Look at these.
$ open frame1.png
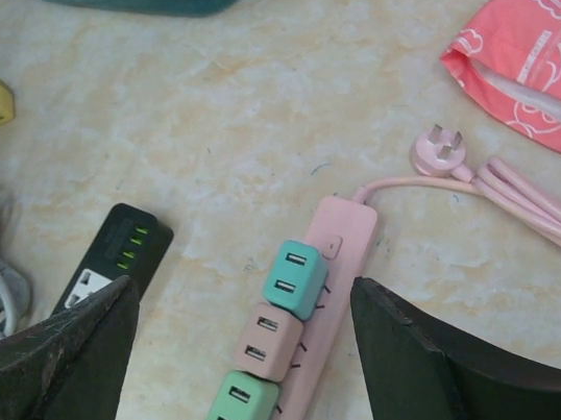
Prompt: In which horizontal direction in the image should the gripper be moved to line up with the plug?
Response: right

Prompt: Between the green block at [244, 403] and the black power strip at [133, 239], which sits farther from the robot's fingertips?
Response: black power strip

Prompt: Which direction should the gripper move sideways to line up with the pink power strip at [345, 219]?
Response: right

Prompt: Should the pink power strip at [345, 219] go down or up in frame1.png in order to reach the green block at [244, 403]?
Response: down

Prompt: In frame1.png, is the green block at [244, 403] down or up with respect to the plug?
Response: down

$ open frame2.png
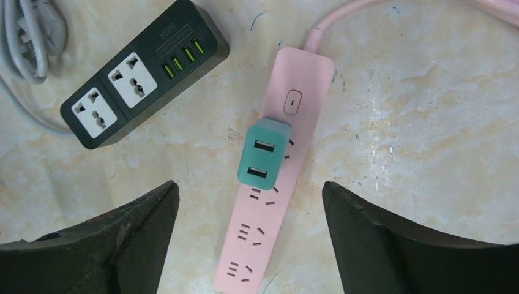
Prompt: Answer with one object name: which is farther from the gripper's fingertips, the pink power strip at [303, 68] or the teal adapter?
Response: pink power strip

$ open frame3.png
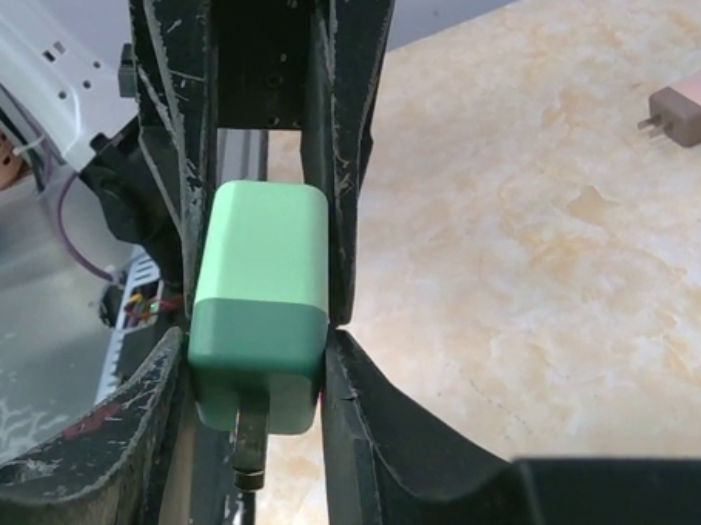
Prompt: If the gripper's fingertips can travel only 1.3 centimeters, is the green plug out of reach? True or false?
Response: True.

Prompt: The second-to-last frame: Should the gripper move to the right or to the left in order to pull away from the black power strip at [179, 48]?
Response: right

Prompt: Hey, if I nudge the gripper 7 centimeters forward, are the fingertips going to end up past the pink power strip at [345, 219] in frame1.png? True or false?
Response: False.

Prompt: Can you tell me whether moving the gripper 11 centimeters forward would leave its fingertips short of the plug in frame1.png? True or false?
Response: False.

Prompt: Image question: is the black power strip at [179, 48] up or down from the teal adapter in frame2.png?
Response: up

